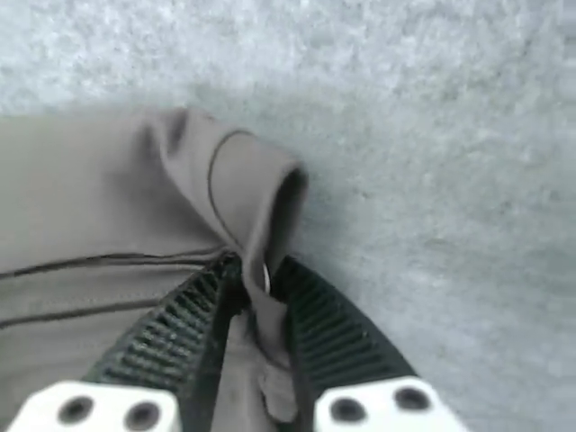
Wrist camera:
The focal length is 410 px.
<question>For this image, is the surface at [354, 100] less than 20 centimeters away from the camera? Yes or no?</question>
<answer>yes</answer>
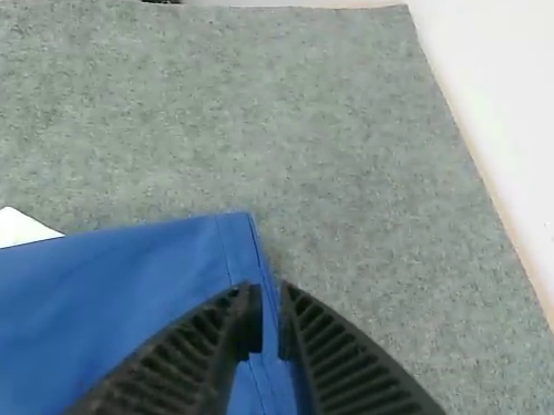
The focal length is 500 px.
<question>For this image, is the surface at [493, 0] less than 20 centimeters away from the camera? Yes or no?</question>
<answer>no</answer>
